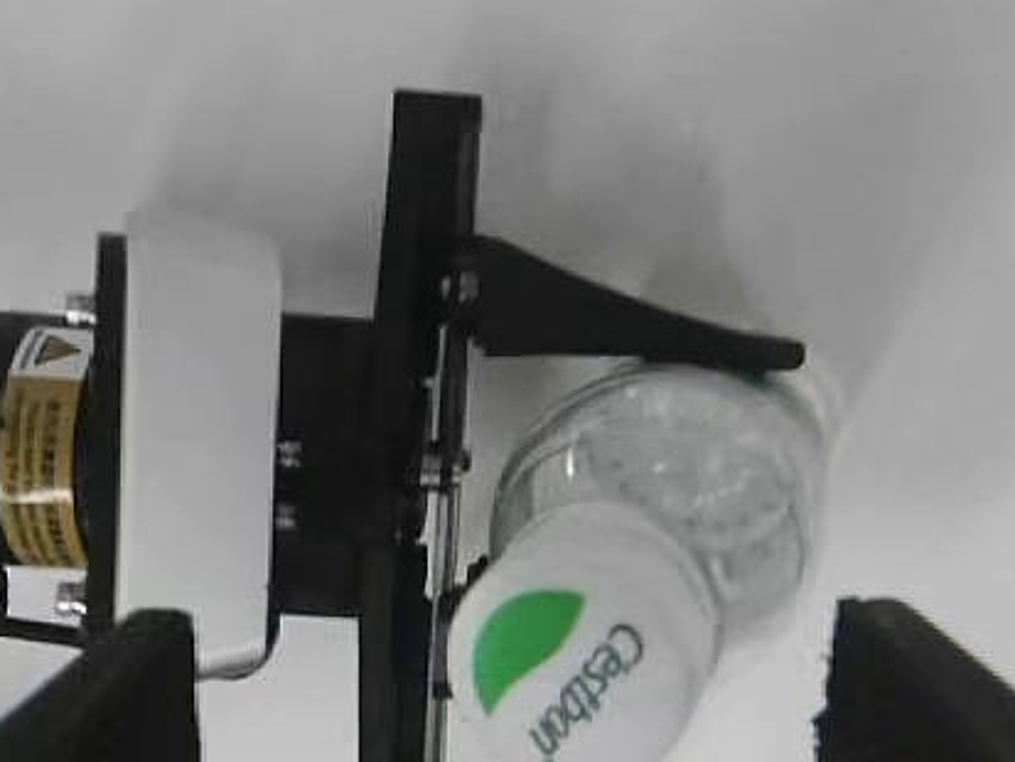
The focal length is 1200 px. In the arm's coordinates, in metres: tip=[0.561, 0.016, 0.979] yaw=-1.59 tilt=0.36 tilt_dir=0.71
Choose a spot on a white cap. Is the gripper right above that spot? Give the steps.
White cap: at (583, 640)
Spot straight below the gripper: (566, 611)
Error right in the image ≈ 0.002 m
Error up in the image ≈ -0.004 m
Image right, in the arm's axes = (cos(yaw), sin(yaw)) = (cos(-1.59), sin(-1.59)) = (-0.019, -1.000)
Image up, in the arm's axes = (-sin(yaw), cos(yaw)) = (1.000, -0.019)
Move = error right × image right + error up × image up = 0.002 × (-0.019, -1.000) + (-0.004) × (1.000, -0.019) = (-0.004, -0.002) m
Goal = tip + move = (0.561, 0.016) + (-0.004, -0.002) = (0.557, 0.014) m
Length of the move = √((-0.004)² + (-0.002)²) = 0.004 m
Lined up (within 0.02 m)? 0.004 < 0.02, so yes
